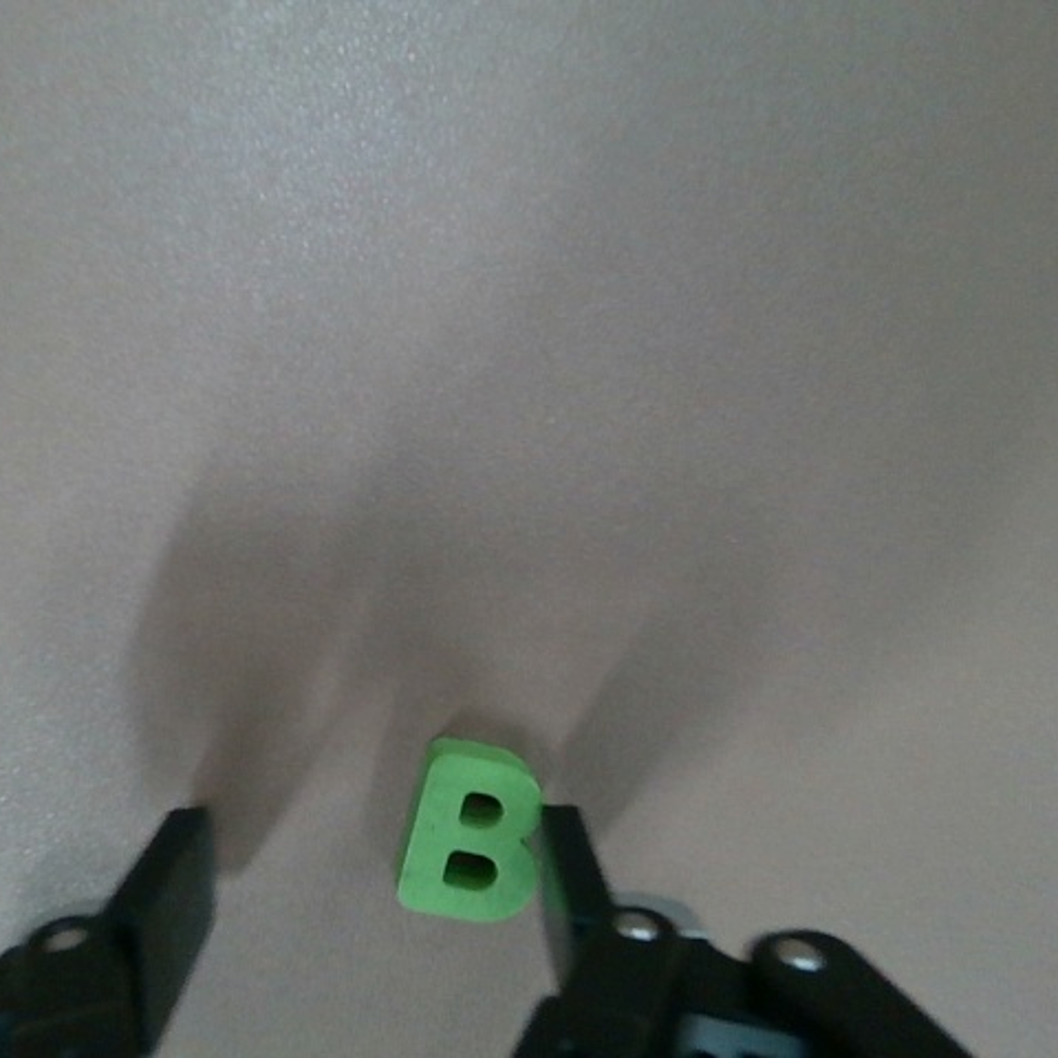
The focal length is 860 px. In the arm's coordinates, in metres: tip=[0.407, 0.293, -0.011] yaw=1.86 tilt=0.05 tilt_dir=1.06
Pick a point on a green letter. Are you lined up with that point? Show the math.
Green letter: pixel (466, 860)
Going straight down, the gripper lands at: (374, 843)
Gap right in the picture ≈ 0.017 m
Gap up in the picture ≈ 0.001 m
Picture right, in the arm's axes = (cos(yaw), sin(yaw)) = (cos(1.86), sin(1.86)) = (-0.285, 0.958)
Picture up, in the arm's axes = (-sin(yaw), cos(yaw)) = (-0.958, -0.285)
Move = gap right · picture right + gap up · picture up = 0.017 · (-0.285, 0.958) + 0.001 · (-0.958, -0.285) = (-0.006, 0.016) m
Target = tip + move = (0.407, 0.293) + (-0.006, 0.016) = (0.401, 0.309) m
Distance to move = √((-0.006)² + 0.016²) = 0.017 m
Lined up (within 0.02 m)? 0.017 < 0.02, so yes
